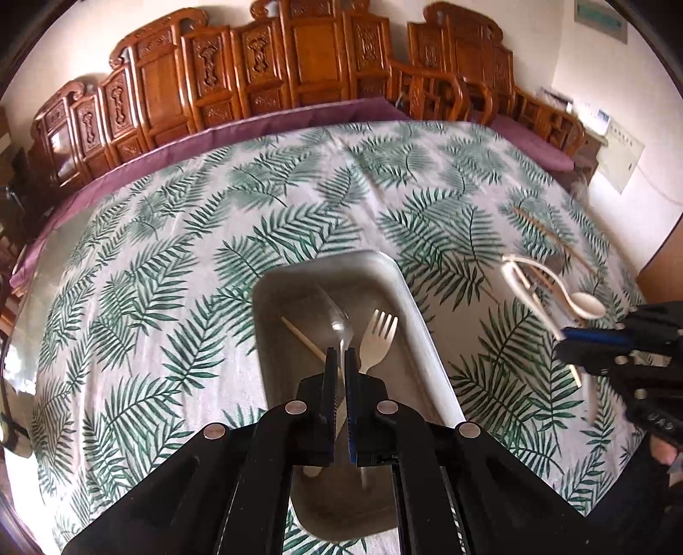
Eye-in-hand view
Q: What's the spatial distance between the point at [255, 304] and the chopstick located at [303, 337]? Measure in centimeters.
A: Around 5 centimeters
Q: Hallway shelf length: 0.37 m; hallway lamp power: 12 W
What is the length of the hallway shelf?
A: 0.37 m
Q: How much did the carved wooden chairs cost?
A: Can't tell from the photo.
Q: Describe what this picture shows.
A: A black gripper reaches over a rectangular tray of utensils on a leaf-patterned tablecloth, with more utensils to the right, a second dark robotic device at the right edge and carved wooden seats behind the table.
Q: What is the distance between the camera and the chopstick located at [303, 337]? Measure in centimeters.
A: Around 23 centimeters
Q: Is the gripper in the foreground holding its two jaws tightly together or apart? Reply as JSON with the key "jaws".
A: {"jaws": "apart"}
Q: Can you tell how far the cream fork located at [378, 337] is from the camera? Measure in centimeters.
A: Around 22 centimeters
